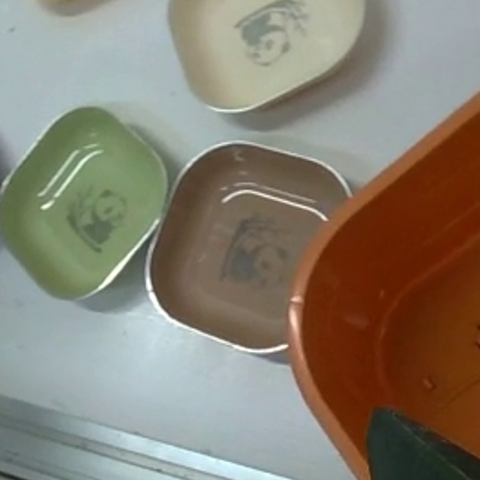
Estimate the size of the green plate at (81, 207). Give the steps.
Real span ≈ 14.6 cm
Edges: (25, 268), (137, 136)
Span in pixels = √((137 − 25)² + (268 − 136)²) = 173 px
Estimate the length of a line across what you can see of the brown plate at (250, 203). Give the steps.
Real span ≈ 14.6 cm
Edges: (203, 332), (278, 149)
Span in pixels = √((278 − 203)² + (332 − 149)²) = 198 px
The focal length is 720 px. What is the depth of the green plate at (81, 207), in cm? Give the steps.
Distance from the camera = focal length × real span / span in pixels = 720 × 14.6 / 173 = 60.8 cm
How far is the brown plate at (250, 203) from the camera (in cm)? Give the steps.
Distance from the camera = focal length × real span / span in pixels = 720 × 14.6 / 198 = 53.1 cm
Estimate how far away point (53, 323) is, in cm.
61.7
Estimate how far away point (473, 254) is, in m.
0.466
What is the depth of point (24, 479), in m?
0.618
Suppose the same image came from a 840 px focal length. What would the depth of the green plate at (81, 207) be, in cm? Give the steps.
Distance from the camera = focal length × real span / span in pixels = 840 × 14.6 / 173 = 70.9 cm
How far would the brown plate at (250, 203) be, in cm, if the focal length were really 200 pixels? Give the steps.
Distance from the camera = focal length × real span / span in pixels = 200 × 14.6 / 198 = 14.7 cm
